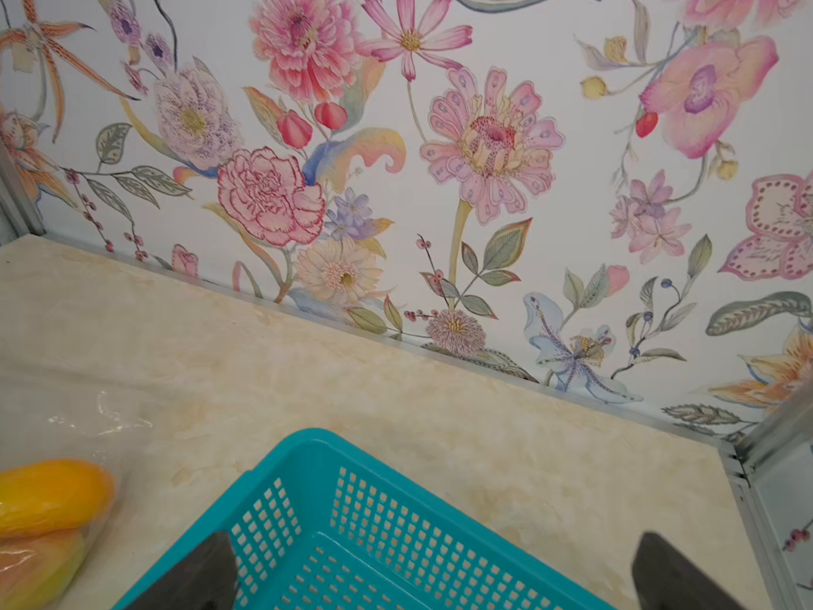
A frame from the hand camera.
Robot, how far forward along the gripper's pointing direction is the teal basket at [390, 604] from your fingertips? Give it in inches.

Roughly 6.0 inches

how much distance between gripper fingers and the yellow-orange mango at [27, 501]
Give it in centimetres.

Roughly 39.8 centimetres

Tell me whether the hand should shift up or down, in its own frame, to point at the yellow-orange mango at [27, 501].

Down

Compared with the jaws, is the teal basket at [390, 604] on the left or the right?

Left

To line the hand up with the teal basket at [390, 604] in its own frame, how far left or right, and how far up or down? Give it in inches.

Left by 1.9 inches, then down by 10.6 inches

